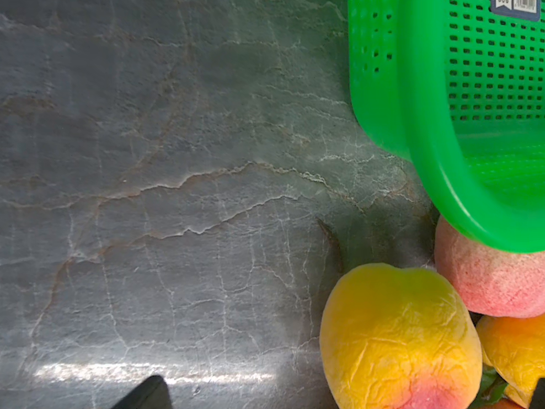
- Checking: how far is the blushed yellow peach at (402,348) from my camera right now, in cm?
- approximately 15.0cm
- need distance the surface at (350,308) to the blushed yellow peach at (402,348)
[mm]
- approximately 28mm
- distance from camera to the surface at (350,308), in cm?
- approximately 16.7cm
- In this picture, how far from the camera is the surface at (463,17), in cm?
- approximately 21.1cm
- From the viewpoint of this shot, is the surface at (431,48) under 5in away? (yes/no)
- yes
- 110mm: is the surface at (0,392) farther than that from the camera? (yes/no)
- yes
